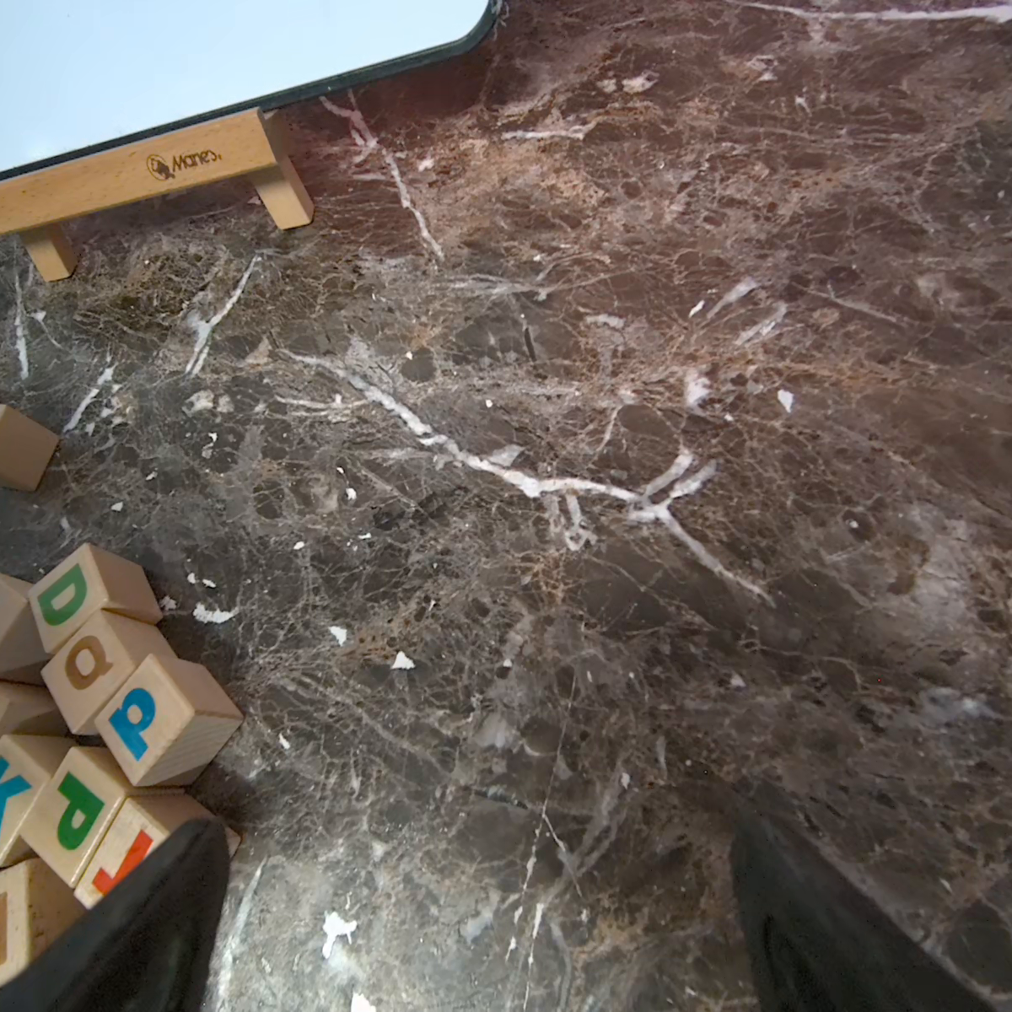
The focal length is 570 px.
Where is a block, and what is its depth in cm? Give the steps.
Pixel: (171, 718)
Edge pixels: (123, 684), (209, 761)
Size in pixels = sqrt((209 - 123)^2 + (761 - 684)^2) = 115 px
Actual size: about 3.9 cm
Distance from the camera = focal length * actual size / size in pixels = 570 * 3.9 / 115 = 19.3 cm
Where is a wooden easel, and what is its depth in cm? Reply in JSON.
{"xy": [239, 145], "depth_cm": 25.2}
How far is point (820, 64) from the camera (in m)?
0.255
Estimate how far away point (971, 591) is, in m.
0.171
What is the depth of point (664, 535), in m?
0.199
